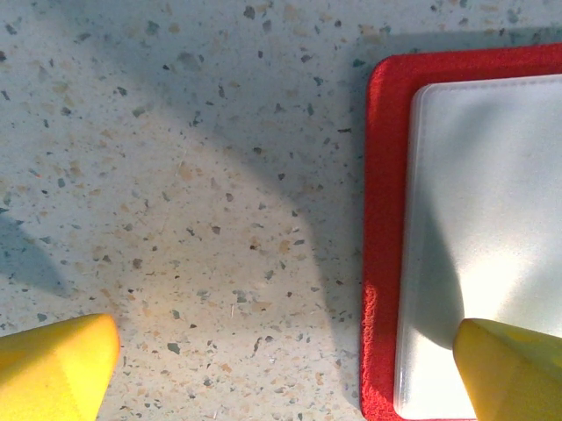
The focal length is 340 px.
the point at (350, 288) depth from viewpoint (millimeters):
95
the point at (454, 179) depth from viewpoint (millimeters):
81
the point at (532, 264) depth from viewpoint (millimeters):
89
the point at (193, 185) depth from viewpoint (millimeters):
86
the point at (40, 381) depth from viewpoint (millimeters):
65
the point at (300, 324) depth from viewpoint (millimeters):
99
